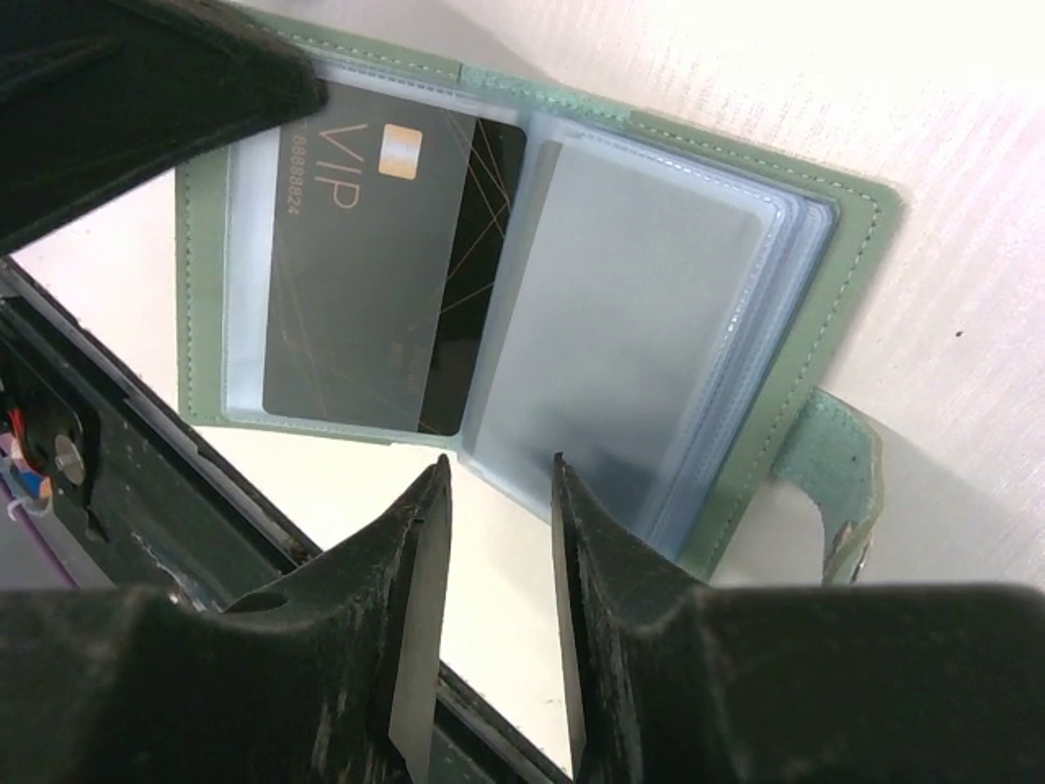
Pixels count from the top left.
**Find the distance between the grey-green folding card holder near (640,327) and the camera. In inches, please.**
About 5.5 in.

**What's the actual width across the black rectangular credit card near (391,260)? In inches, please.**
About 2.1 in.

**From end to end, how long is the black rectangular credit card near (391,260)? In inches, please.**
About 3.3 in.

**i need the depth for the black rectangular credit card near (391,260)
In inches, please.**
About 6.1 in.

